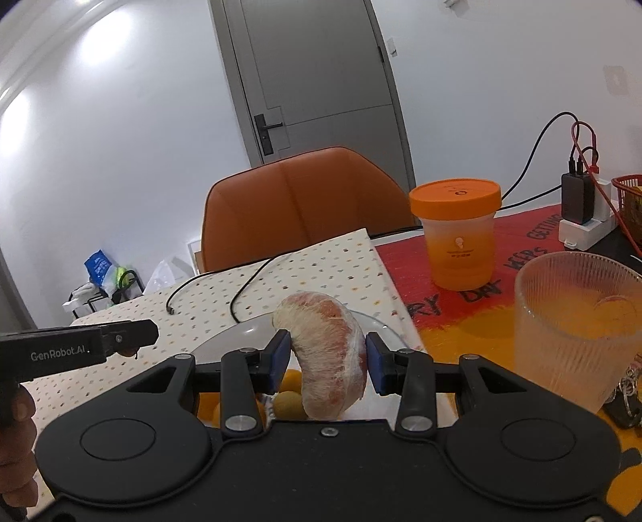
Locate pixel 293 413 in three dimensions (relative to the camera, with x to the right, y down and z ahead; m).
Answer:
(-0.025, 0.098, 0.181)

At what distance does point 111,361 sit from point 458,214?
0.467 m

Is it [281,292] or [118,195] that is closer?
[281,292]

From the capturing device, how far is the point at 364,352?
0.125 metres

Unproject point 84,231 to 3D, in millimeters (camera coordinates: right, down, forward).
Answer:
(-1708, -238, 1552)

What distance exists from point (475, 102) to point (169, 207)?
64.68 inches

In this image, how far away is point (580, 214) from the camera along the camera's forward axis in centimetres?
28.7

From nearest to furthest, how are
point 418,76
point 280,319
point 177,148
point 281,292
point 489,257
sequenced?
point 280,319
point 489,257
point 281,292
point 418,76
point 177,148

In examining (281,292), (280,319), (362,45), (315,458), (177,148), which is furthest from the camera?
(177,148)

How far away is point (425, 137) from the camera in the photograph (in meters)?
1.294

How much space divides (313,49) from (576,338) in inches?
67.42

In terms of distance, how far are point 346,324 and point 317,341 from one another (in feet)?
0.048

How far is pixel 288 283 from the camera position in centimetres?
40.4

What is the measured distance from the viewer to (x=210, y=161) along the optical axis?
1.511m

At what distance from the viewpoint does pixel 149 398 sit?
59 mm

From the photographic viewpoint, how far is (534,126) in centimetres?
56.4

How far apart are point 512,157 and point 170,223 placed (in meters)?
1.744

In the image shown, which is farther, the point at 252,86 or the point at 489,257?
the point at 252,86

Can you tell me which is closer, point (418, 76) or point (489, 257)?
point (489, 257)

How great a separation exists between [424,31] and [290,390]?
1275mm

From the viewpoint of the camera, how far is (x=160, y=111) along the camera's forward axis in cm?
135.2

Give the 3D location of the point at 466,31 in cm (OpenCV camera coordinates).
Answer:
(41.8, -71.7, 63.7)

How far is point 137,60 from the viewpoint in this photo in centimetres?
119.2
